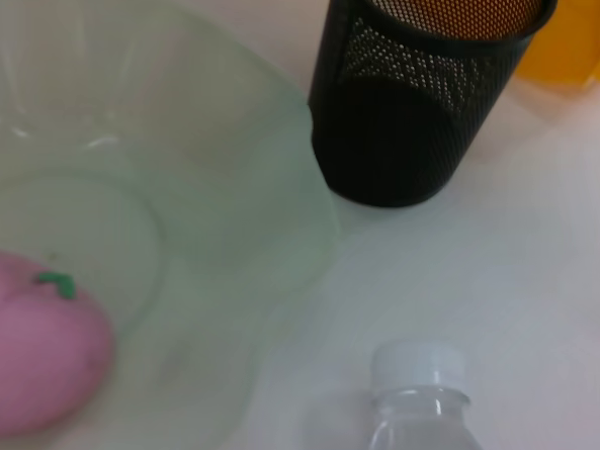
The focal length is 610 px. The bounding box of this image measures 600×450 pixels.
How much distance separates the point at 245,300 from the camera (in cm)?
25.2

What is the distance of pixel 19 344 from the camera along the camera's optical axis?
198 millimetres

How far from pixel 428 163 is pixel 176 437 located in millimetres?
152

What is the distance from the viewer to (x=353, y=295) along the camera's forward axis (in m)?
0.27

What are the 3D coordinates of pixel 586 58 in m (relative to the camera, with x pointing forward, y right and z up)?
(0.300, 0.137, 0.080)

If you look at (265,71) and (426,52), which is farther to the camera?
(265,71)

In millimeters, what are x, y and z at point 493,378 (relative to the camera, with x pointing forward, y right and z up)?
(258, 80, -63)

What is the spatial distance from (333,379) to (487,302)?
80mm

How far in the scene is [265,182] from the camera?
0.846 ft

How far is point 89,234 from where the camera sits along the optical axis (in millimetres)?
266

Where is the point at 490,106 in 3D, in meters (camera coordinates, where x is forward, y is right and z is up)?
(0.258, 0.079, 0.049)

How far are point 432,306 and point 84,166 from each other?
6.65 inches

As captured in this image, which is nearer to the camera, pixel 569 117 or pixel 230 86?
pixel 230 86

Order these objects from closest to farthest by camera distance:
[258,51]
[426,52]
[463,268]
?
[426,52] < [463,268] < [258,51]

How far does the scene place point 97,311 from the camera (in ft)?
0.77

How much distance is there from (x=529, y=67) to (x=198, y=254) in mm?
203

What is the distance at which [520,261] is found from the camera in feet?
0.95

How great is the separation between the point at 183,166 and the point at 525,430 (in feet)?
0.60

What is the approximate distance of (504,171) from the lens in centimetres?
31.7

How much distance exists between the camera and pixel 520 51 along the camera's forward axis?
22.5 cm

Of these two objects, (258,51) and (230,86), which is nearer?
(230,86)

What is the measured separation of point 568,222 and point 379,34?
149 mm

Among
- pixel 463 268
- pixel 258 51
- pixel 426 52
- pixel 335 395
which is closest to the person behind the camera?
pixel 426 52
